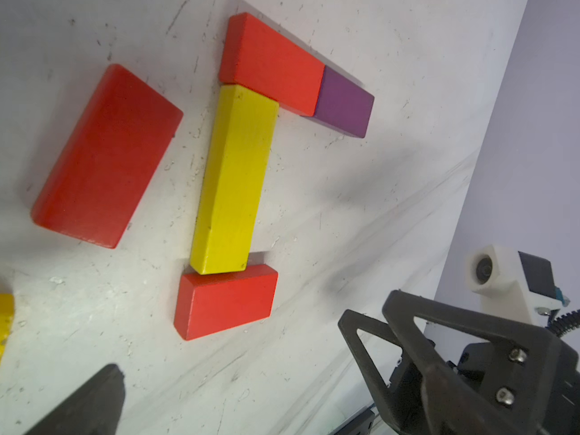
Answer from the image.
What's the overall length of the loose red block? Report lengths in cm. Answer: 6.0 cm
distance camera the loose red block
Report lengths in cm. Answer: 11.2 cm
